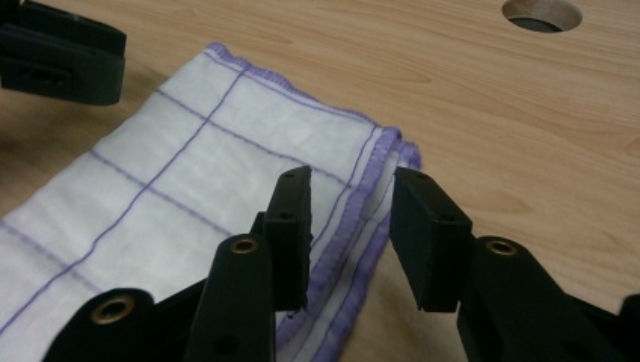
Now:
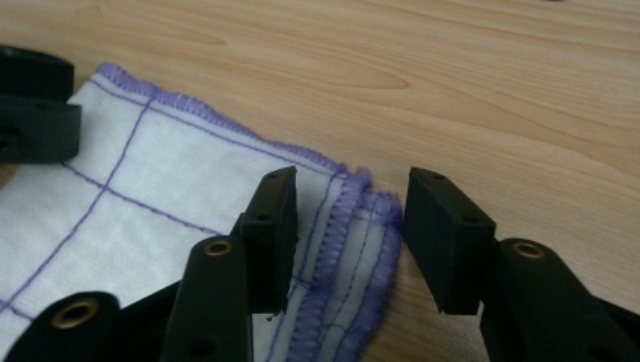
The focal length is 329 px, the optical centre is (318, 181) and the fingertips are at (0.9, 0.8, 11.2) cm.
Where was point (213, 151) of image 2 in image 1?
[289, 108]
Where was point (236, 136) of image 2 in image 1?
[305, 100]
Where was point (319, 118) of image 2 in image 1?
[363, 96]
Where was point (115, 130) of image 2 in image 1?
[217, 84]
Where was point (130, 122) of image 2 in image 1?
[229, 81]
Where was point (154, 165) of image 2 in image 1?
[247, 111]
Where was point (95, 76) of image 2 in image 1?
[206, 49]
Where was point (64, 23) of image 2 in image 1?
[165, 19]
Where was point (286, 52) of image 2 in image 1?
[339, 52]
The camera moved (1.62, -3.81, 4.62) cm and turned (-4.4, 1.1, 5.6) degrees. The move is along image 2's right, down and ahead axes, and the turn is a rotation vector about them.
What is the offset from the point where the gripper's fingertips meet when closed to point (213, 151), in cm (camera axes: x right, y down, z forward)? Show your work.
In image 1: (289, 108)
Lens distortion: small
With the camera's turn undone = (289, 108) rotated by (4.4, -1.1, -5.6) degrees = (274, 84)
Parallax in y = 84 − 151 = -67 px
Pixels from centre = 84 − 181 = -97 px
Depth = (focal length × move down − pixels from centre × move ahead) ÷ parallax = (329 × (-3.81) − (-97) × 4.62) ÷ (-67) = (-1253.49 − (-448.14)) ÷ (-67) = -805.35 ÷ (-67) = 12.0 cm
Right of the camera = (x − centre x) × depth ÷ focal length = (213 − 318) × 12.0 ÷ 329 = -3.8 cm
Down from the camera = (y − centre y) × depth ÷ focal length = (151 − 181) × 12.0 ÷ 329 = -1.1 cm
Offset = (right, down, depth) − fingertips = (-3.8, -1.1, 12.0) − (0.9, 0.8, 11.2) = (-4.7, -1.9, 0.8) cm
Between the fingers? maybe
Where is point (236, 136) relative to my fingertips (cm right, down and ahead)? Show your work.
In image 1: (305, 100)
Lens distortion: small
With the camera's turn undone = (305, 100) rotated by (4.4, -1.1, -5.6) degrees = (289, 75)
Parallax in y = 75 − 136 = -61 px
Pixels from centre = 75 − 181 = -106 px
Depth = (focal length × move down − pixels from centre × move ahead) ÷ parallax = (329 × (-3.81) − (-106) × 4.62) ÷ (-61) = (-1253.49 − (-489.72)) ÷ (-61) = -763.77 ÷ (-61) = 12.5 cm
Right of the camera = (x − centre x) × depth ÷ focal length = (236 − 318) × 12.5 ÷ 329 = -3.1 cm
Down from the camera = (y − centre y) × depth ÷ focal length = (136 − 181) × 12.5 ÷ 329 = -1.7 cm
Offset = (right, down, depth) − fingertips = (-3.1, -1.7, 12.5) − (0.9, 0.8, 11.2) = (-4.0, -2.5, 1.3) cm
Between the fingers? no
